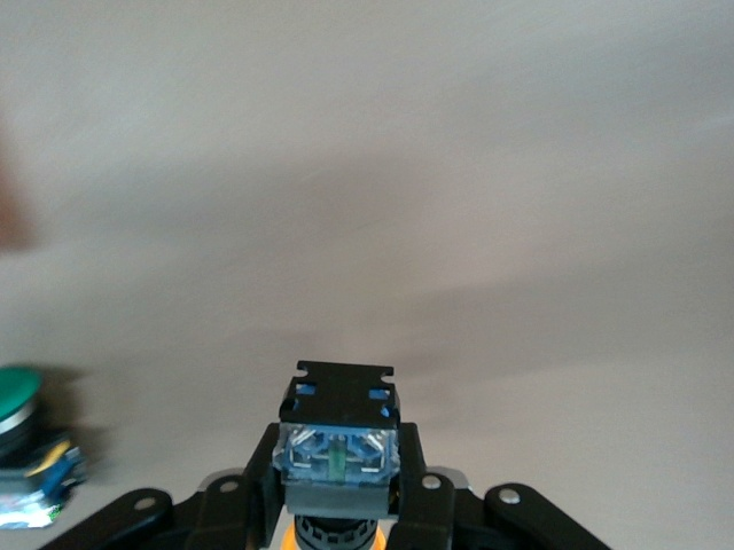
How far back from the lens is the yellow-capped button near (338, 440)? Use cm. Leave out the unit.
12.9
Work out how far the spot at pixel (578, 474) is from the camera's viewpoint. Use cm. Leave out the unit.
23.3
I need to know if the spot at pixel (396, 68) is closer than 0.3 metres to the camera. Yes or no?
yes
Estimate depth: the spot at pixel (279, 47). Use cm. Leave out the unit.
16.4
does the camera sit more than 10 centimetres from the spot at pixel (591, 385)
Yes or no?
yes
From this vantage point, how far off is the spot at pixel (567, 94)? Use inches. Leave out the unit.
6.6
